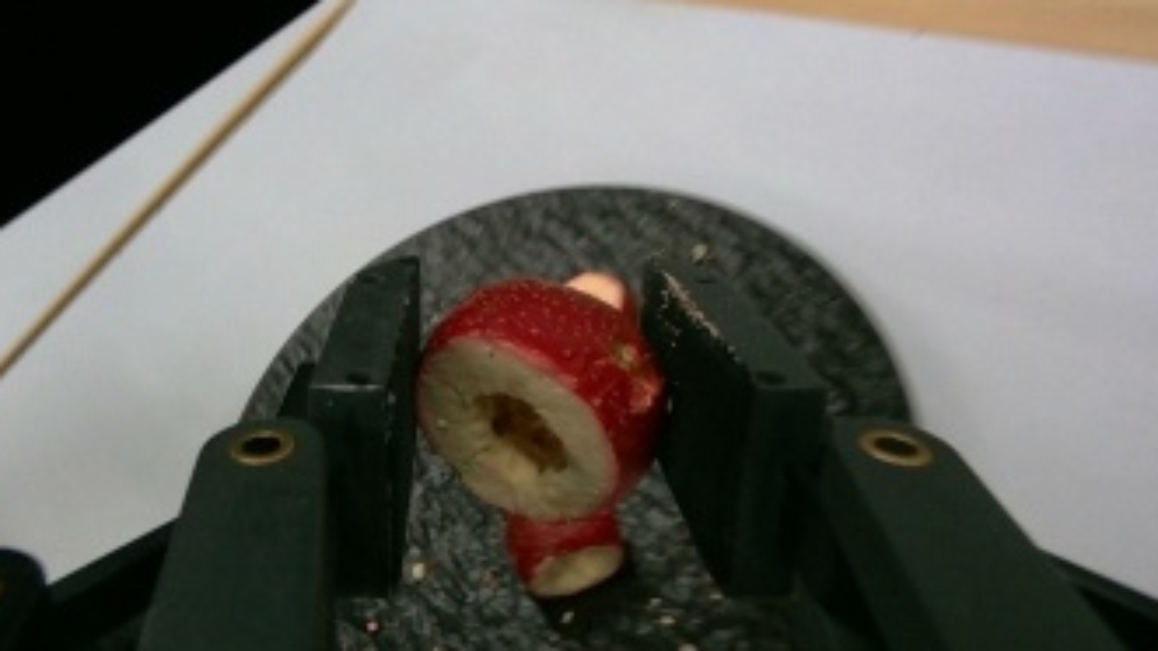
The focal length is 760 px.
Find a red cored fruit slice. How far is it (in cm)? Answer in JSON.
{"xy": [537, 376], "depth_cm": 8.6}
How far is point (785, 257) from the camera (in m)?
0.241
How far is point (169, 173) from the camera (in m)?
0.469
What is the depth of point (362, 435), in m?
0.072
